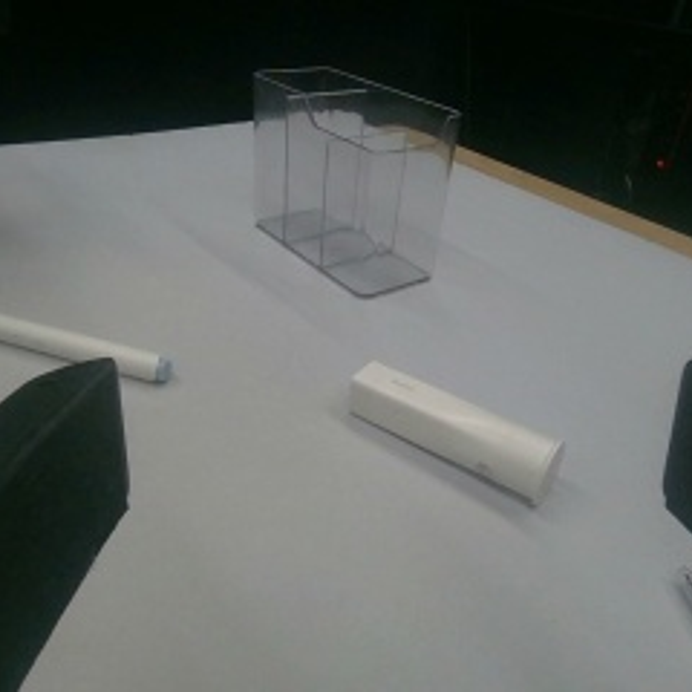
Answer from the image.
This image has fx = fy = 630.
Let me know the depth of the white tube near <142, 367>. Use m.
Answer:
0.279 m
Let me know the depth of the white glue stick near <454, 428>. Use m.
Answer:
0.245 m
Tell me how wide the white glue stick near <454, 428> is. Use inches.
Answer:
1.0 in
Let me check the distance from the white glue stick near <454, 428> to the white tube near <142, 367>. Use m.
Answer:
0.138 m
